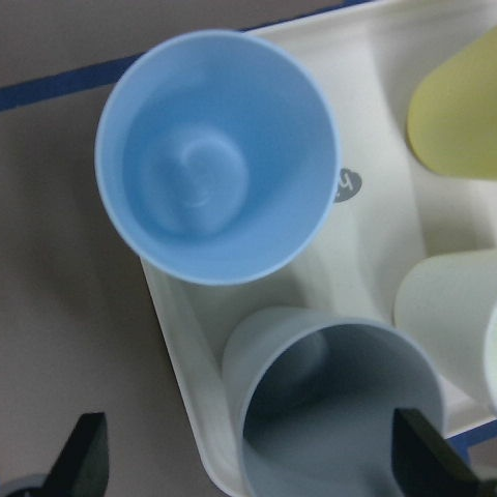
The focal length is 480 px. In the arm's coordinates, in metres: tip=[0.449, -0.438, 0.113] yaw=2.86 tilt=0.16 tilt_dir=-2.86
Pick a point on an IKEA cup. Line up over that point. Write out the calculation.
IKEA cup: at (217, 157)
Going straight down, the gripper lands at: (213, 360)
Gap right in the picture ~ 0.002 m
Gap up in the picture ~ 0.100 m
Picture right, in the arm's axes = (cos(yaw), sin(yaw)) = (cos(2.86), sin(2.86)) = (-0.961, 0.278)
Picture up, in the arm's axes = (-sin(yaw), cos(yaw)) = (-0.278, -0.961)
Move = gap right * picture right + gap up * picture up = 0.002 * (-0.961, 0.278) + 0.100 * (-0.278, -0.961) = (-0.030, -0.096) m
New position = tip + move = (0.449, -0.438) + (-0.030, -0.096) = (0.419, -0.534) m
Distance to move = sqrt((-0.030)**2 + (-0.096)**2) = 0.101 m
Already lined up (within 0.02 m)? 0.101 >= 0.02, so no
